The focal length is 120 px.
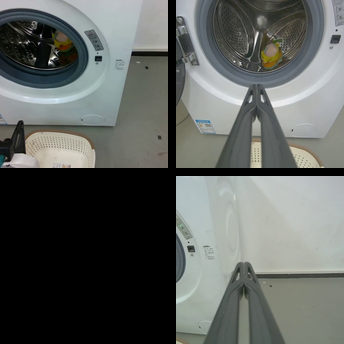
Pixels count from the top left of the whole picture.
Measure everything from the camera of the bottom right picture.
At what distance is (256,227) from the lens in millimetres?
815

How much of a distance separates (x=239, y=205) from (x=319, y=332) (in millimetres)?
853

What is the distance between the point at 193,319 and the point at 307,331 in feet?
1.860

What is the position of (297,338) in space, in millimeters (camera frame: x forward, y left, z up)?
(585, -180, -381)

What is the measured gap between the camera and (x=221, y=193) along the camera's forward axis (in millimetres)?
372

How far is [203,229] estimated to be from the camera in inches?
11.99

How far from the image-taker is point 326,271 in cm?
98.8

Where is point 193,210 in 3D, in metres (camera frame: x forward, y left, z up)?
(0.281, 0.178, 0.134)

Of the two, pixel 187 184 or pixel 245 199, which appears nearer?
pixel 187 184

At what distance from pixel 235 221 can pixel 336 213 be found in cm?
65.5

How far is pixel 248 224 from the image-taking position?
80.4cm

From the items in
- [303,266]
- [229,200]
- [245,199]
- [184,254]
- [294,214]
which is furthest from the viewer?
[303,266]

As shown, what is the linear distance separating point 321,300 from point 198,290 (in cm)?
75.4

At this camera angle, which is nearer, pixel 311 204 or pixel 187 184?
pixel 187 184

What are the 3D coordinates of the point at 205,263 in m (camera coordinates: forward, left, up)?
(0.351, 0.177, -0.010)

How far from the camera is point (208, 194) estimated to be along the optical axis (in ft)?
0.887

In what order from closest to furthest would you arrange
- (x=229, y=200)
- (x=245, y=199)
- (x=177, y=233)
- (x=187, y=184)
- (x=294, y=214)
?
(x=187, y=184)
(x=177, y=233)
(x=229, y=200)
(x=245, y=199)
(x=294, y=214)

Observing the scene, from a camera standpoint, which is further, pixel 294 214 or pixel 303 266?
pixel 303 266

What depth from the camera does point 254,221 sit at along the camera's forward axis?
79.7cm

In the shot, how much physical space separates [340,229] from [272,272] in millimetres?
553

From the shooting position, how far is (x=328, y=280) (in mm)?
988

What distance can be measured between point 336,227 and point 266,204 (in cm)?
49.8

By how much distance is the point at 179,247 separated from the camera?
0.344m
